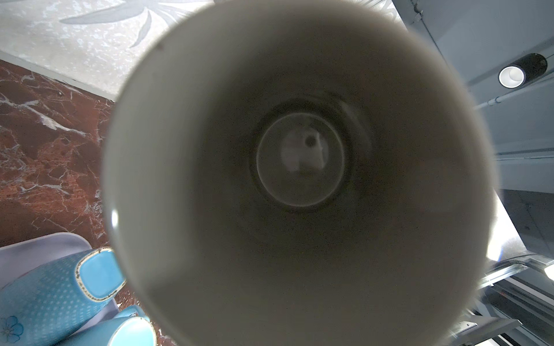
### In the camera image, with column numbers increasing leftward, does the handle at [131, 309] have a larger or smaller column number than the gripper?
larger

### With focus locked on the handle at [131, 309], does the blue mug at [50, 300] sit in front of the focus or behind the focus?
in front of the focus

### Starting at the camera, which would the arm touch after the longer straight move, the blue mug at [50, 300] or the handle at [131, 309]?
the handle

